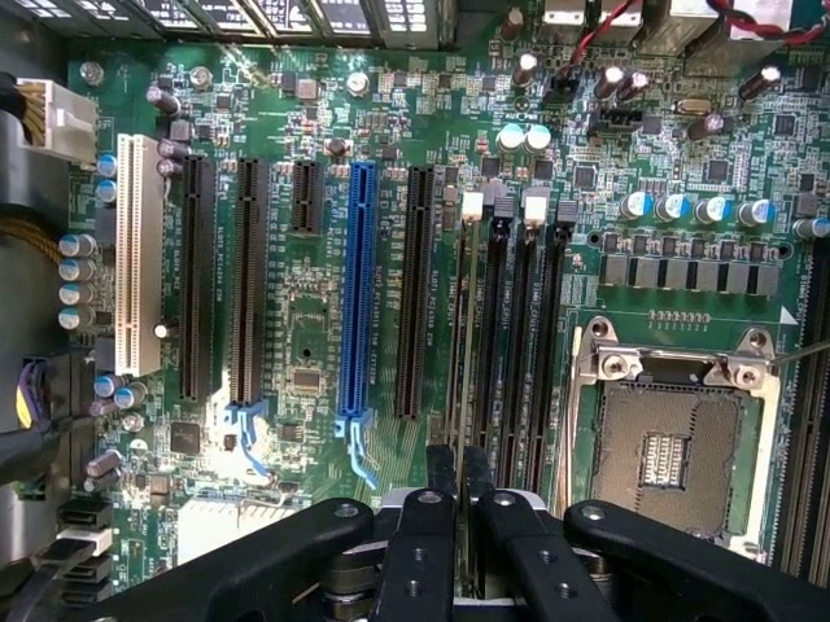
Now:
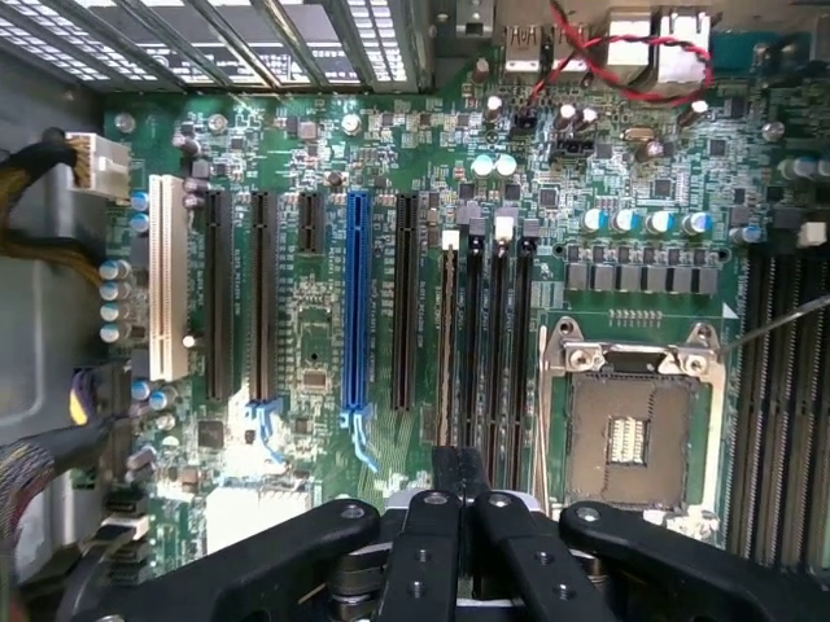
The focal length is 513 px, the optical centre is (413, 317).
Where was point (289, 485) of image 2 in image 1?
[274, 499]
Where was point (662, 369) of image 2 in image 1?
[707, 381]
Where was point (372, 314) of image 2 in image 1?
[376, 306]
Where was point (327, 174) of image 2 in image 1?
[328, 141]
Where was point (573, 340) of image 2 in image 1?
[607, 343]
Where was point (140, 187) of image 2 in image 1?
[108, 149]
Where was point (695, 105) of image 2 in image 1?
[766, 72]
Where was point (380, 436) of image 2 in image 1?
[380, 446]
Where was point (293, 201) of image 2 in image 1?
[288, 172]
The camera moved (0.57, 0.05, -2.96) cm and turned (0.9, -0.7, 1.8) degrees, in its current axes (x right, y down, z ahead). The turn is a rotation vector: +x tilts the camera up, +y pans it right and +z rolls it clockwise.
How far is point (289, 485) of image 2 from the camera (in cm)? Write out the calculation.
In image 1: (274, 499)
Lens distortion: small
Corrected for the turn = (274, 499) rotated by (-0.9, 0.7, -1.8) degrees = (286, 512)
Shift in y = 512 − 485 = 27 px
Pixels from centre = 512 − 317 = 195 px
Depth = (focal length × move down − pixels from centre × move ahead) ÷ shift = (513 × 0.05 − 195 × (-2.96)) ÷ 27 = (25.65 − (-577.2)) ÷ 27 = 602.85 ÷ 27 = 22.3 cm
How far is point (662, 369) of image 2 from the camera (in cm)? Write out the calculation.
In image 1: (707, 381)
Lens distortion: small
Corrected for the turn = (707, 381) rotated by (-0.9, 0.7, -1.8) degrees = (718, 380)
Shift in x = 718 − 662 = 56 px
Pixels from centre = 718 − 413 = 305 px
Depth = (focal length × move right − pixels from centre × move ahead) ÷ shift = (513 × 0.57 − 305 × (-2.96)) ÷ 56 = (292.41 − (-902.8)) ÷ 56 = 1195.21 ÷ 56 = 21.3 cm
